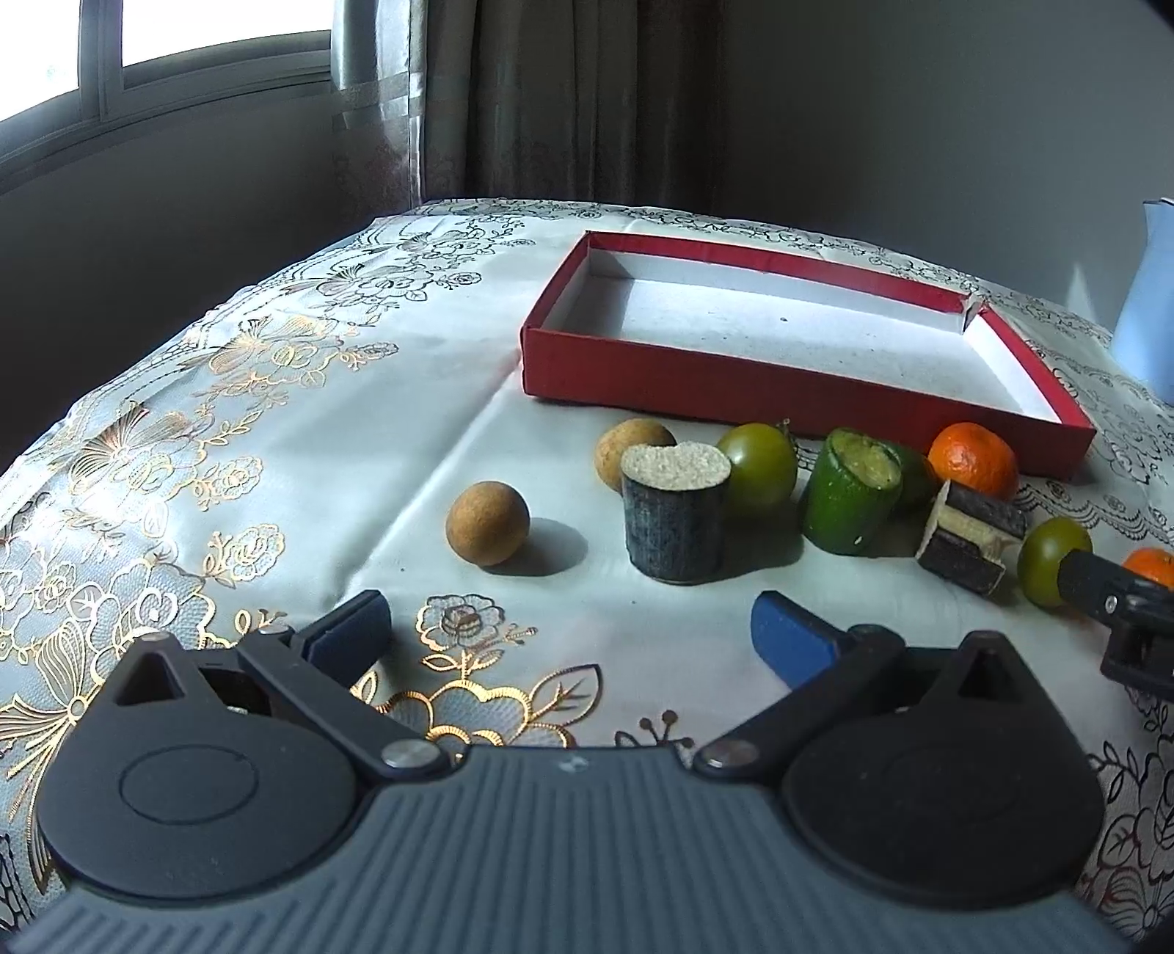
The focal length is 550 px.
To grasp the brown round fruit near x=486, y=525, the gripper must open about 2.7 centimeters.
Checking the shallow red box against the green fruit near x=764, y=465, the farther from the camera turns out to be the shallow red box.
